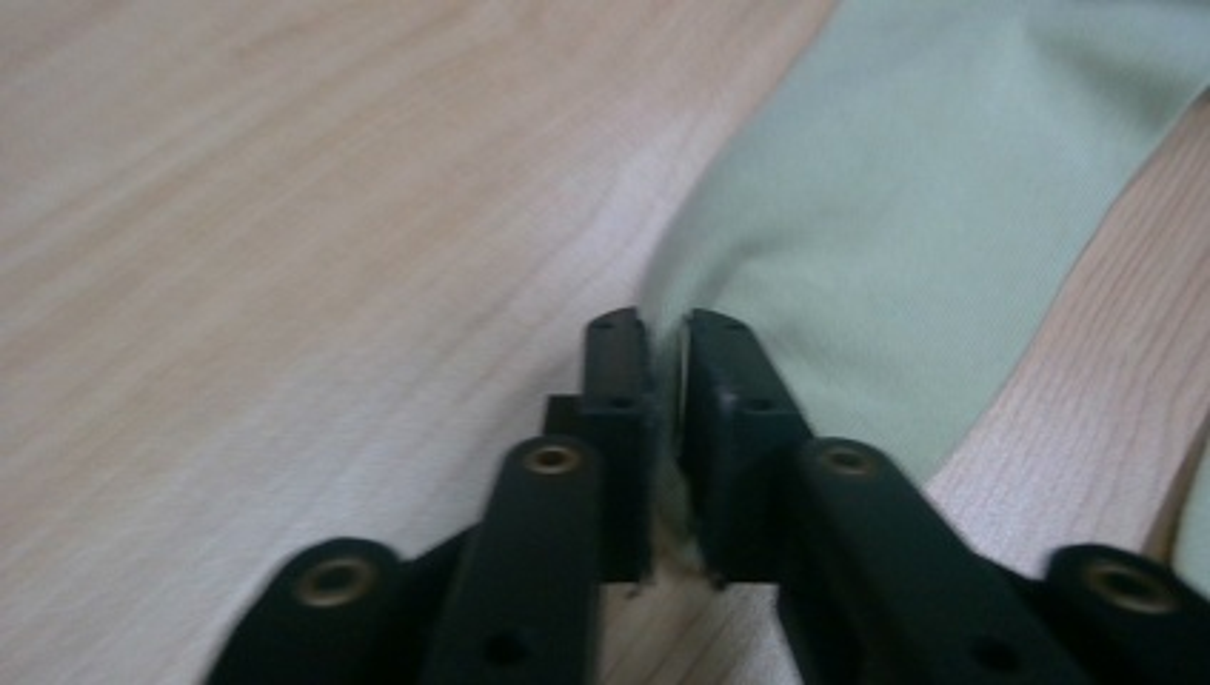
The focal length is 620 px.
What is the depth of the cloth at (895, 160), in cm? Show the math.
Physical size ~ 7.0 cm
Endpoints: (783, 85), (1065, 275)
Size in pixels = sqrt((1065 - 783)**2 + (275 - 85)**2) = 340 px
Distance from the camera = focal length * physical size / size in pixels = 620 * 7.0 / 340 = 12.8 cm
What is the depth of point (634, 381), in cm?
8.2
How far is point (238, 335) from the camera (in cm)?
12.5
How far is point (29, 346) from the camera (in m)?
0.126
